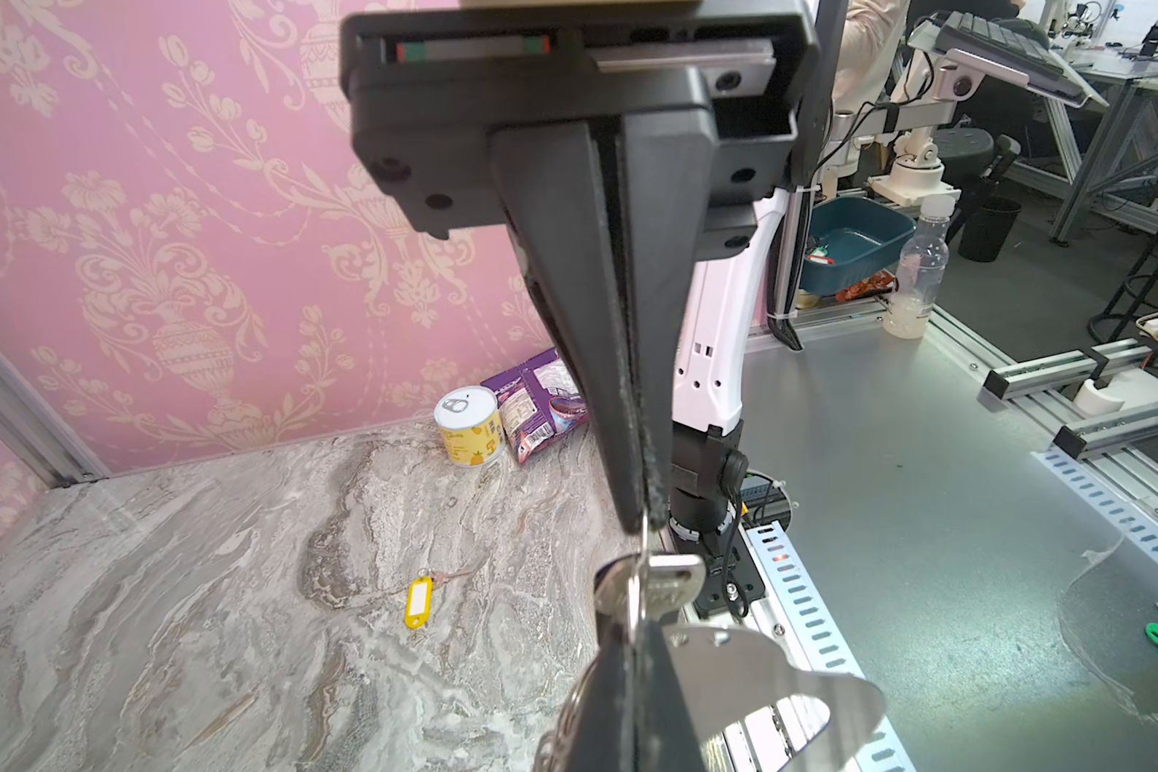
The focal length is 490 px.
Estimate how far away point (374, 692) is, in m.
0.421
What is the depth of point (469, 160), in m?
0.105
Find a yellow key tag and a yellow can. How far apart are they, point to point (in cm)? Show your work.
Yellow key tag: at (420, 594), depth ≈ 48.3 cm
Yellow can: at (464, 415), depth ≈ 59.7 cm
Difference across the image ≈ 15.4 cm
Depth difference = 59.7 − 48.3 = 11.4 cm
Total distance = √(difference across the image² + depth difference²) = √(15.4² + 11.4²) = 19.2 cm
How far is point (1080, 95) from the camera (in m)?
0.485
